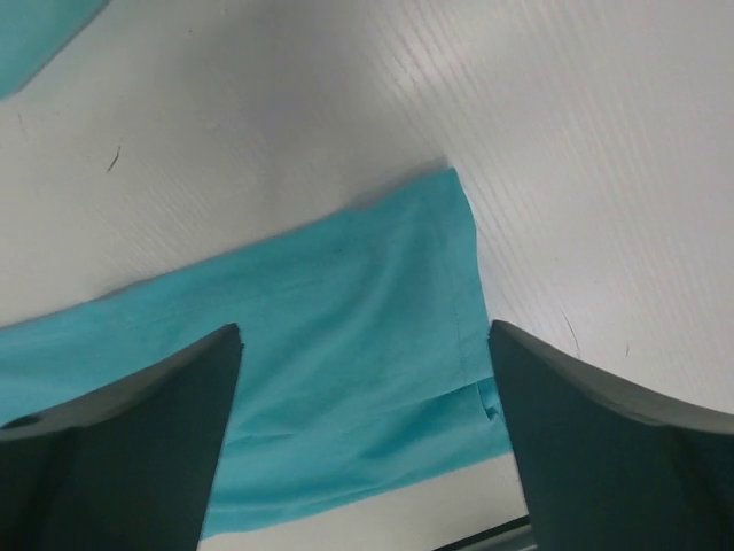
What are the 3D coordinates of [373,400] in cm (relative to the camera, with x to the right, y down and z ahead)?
(0.3, 7.5, 27.2)

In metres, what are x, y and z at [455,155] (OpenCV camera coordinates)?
(0.041, -0.056, 0.210)

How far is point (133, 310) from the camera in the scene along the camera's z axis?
0.791 feet

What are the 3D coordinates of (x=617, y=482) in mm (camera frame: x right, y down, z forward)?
(42, 35, 75)

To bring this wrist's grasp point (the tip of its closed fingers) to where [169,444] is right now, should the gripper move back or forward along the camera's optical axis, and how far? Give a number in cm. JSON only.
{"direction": "back", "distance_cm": 5.3}

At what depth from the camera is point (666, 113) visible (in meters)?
0.205

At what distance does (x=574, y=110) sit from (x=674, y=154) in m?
0.057

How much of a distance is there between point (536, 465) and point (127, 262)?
21.1 centimetres

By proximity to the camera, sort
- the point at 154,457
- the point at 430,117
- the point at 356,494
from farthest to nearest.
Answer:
the point at 356,494 > the point at 430,117 > the point at 154,457

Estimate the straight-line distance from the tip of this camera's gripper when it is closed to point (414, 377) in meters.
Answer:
0.126

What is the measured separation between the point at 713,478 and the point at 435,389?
21.9cm

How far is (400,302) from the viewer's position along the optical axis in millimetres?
242

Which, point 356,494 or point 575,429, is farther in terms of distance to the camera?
point 356,494

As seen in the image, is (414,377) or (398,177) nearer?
(398,177)

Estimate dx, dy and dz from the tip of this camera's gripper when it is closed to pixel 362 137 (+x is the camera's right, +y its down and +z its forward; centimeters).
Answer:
(-0.1, -8.1, 5.6)

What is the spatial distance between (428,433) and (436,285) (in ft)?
0.346

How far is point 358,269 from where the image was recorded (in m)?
0.233

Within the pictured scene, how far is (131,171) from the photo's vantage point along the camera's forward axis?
21.0 cm

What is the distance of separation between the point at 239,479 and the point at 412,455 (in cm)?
11.9

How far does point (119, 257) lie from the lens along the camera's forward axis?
229 mm

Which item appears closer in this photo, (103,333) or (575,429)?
(575,429)

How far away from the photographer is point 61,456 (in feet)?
0.208

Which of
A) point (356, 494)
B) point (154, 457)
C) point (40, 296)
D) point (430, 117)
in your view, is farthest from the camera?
point (356, 494)

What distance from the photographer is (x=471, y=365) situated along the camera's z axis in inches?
10.32

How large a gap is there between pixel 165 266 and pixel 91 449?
17.5 cm

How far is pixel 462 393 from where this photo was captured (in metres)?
0.271

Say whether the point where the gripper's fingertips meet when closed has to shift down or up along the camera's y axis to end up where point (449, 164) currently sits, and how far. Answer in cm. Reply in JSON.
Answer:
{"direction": "up", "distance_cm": 7.0}
